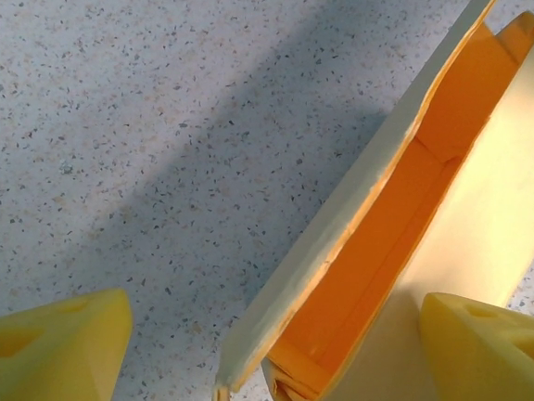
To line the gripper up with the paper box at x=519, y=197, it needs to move three inches right.
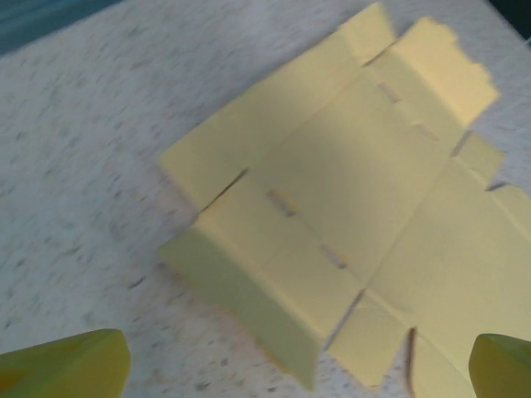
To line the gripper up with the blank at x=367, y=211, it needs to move two inches right.
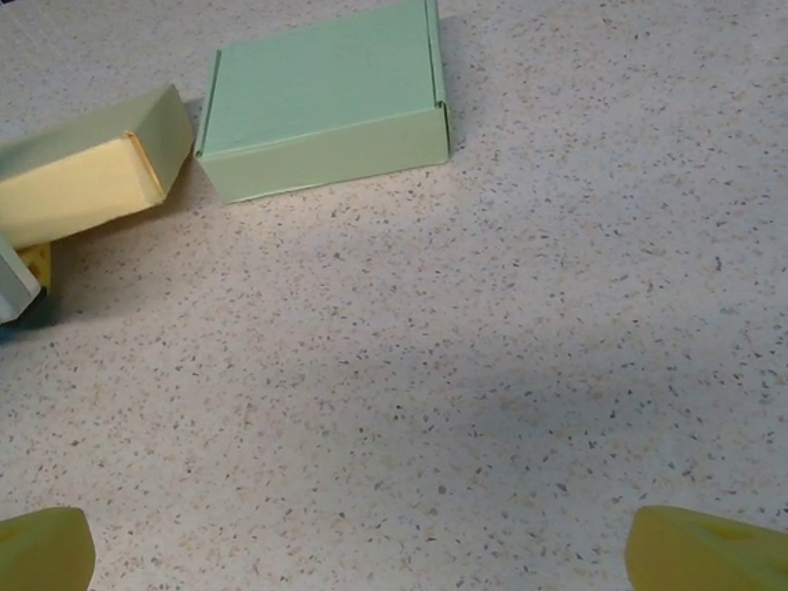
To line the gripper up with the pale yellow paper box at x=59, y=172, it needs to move seven inches left.
